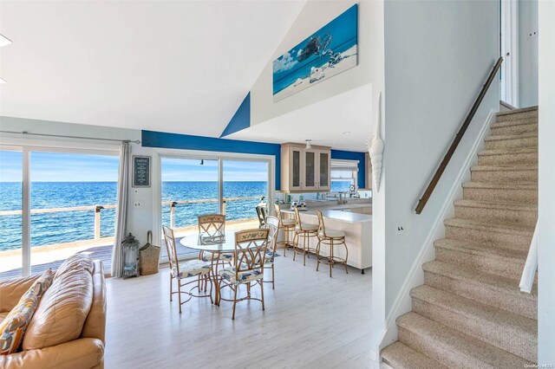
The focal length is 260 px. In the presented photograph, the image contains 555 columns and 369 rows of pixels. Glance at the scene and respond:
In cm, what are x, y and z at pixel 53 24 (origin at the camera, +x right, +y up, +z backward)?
(-205, 146, -242)

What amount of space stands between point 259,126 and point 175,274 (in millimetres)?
2359

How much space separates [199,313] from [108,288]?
5.58 ft

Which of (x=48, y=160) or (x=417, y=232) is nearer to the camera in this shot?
(x=417, y=232)

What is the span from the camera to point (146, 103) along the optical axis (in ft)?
12.6

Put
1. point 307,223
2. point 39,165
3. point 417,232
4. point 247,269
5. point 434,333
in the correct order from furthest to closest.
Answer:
point 307,223 → point 39,165 → point 247,269 → point 417,232 → point 434,333

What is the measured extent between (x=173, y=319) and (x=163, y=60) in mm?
2973

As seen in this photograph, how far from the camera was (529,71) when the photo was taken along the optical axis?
4.54 metres

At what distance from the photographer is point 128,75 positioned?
320 centimetres

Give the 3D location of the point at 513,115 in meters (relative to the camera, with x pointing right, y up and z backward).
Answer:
(2.87, 0.84, -3.21)

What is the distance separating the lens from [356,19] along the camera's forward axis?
2441 mm

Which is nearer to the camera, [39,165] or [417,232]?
[417,232]

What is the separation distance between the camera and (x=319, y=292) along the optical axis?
3688 millimetres

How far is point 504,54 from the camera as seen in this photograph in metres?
4.69

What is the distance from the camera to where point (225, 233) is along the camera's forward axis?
13.3 feet

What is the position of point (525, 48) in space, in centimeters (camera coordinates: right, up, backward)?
(431, 236, -461)

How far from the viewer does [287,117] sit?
136 inches

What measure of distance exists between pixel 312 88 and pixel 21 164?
4235mm

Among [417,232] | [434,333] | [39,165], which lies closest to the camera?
[434,333]

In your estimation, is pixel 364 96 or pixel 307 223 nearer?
pixel 364 96

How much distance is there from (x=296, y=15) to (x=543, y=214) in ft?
9.56

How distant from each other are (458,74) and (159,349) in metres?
4.20

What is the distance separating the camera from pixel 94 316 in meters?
1.55
